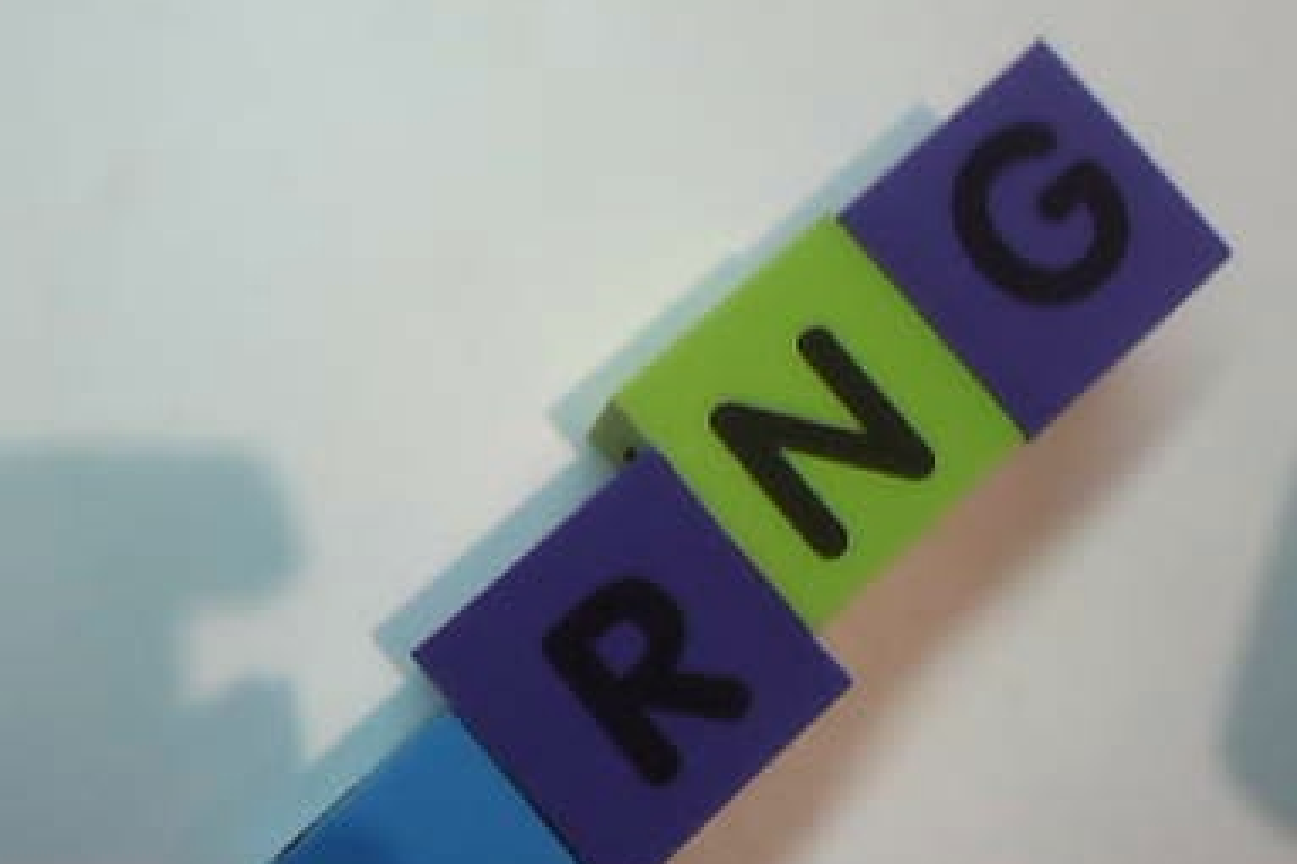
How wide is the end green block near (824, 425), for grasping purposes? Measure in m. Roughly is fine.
Approx. 0.05 meters
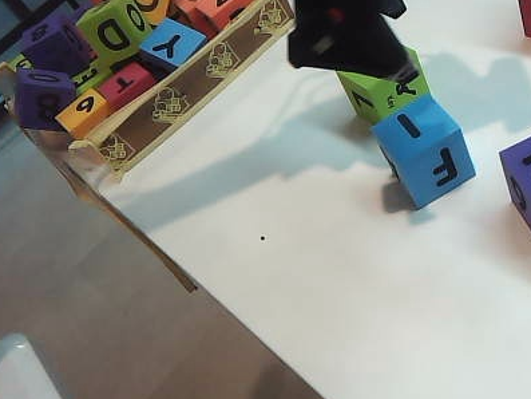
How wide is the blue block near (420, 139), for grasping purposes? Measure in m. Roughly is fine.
Approx. 0.05 meters
